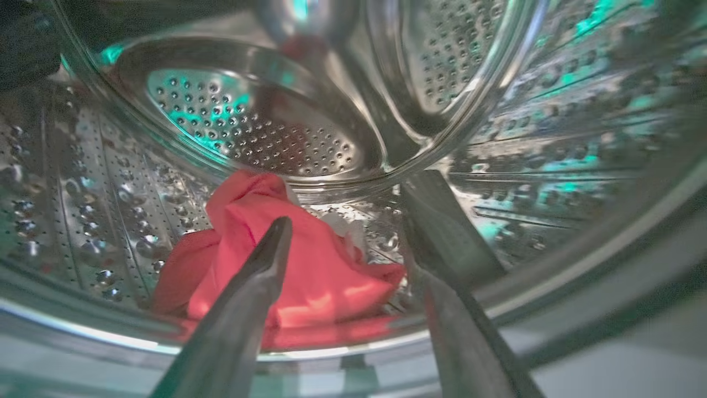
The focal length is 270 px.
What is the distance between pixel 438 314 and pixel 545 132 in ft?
0.775

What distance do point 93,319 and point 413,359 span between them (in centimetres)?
16.8

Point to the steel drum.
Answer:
(248, 122)

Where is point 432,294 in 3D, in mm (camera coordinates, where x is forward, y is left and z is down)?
(74, -22, 28)

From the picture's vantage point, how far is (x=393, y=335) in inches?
6.20

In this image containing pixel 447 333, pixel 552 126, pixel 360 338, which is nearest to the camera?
pixel 447 333

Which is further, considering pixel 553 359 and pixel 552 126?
pixel 552 126

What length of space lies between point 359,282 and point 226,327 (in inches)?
4.81

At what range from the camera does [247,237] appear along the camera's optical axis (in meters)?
0.177

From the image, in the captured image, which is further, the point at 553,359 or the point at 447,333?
the point at 553,359

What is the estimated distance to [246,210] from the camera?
0.184 metres

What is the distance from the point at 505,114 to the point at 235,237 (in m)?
0.278

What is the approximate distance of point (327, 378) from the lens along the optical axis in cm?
15.1

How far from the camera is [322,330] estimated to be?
0.555 ft

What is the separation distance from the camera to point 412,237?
0.306 ft

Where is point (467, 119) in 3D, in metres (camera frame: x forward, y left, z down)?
(0.314, -0.134, -0.084)

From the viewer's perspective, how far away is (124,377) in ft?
0.390

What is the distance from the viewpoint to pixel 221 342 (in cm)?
6.1

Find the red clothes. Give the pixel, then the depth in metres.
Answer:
(332, 277), 0.178 metres
